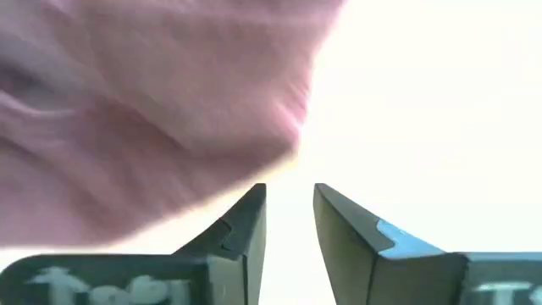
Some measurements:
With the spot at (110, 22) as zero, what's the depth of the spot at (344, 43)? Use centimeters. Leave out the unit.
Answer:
2.2
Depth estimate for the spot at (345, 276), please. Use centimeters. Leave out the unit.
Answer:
7.5
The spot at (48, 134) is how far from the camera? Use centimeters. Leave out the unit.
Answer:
11.8
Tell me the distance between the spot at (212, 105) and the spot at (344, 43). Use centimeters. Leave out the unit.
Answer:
7.0
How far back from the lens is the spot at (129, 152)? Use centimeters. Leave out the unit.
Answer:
12.6
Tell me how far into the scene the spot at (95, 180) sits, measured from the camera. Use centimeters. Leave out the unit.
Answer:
12.6
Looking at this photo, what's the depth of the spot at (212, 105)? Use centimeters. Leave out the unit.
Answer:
12.5
